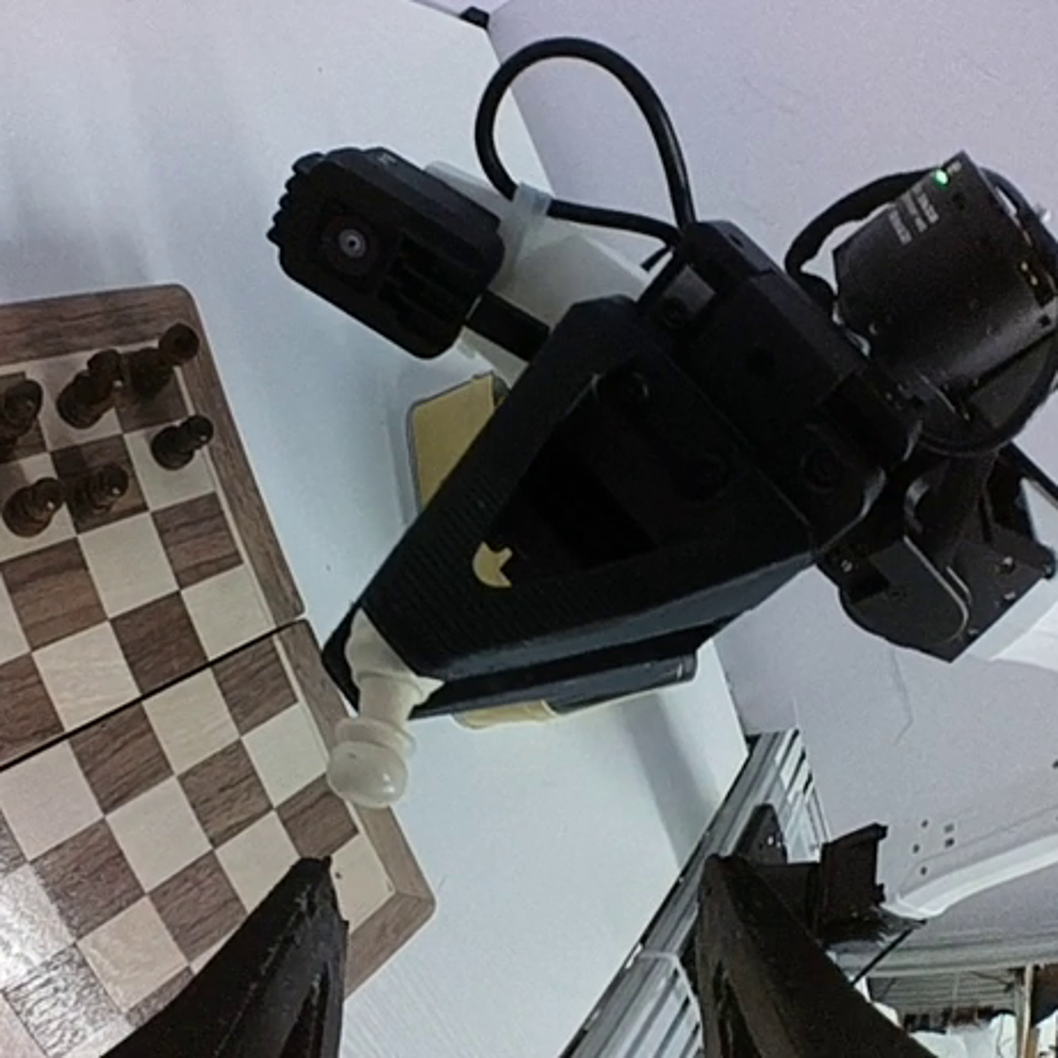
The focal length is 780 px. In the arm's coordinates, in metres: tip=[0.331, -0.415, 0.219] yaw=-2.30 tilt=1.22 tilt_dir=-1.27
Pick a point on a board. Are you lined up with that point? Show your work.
Board: at (72, 730)
Going straight down, the gripper lands at: (35, 839)
Gap right in the picture: about 0.007 m
Gap up in the picture: about 0.037 m
Picture right, in the arm's axes = (cos(yaw), sin(yaw)) = (cos(-2.30), sin(-2.30)) = (-0.666, -0.746)
Picture up, in the arm's axes = (-sin(yaw), cos(yaw)) = (0.746, -0.666)
Move = gap right * picture right + gap up * picture up = 0.007 * (-0.666, -0.746) + 0.037 * (0.746, -0.666) = (0.023, -0.030) m
New position = tip + move = (0.331, -0.415) + (0.023, -0.030) = (0.354, -0.445) m
Distance to move = sqrt(0.023^2 + (-0.030)^2) = 0.038 m
Lined up (within 0.02 m)? 0.038 >= 0.02, so no
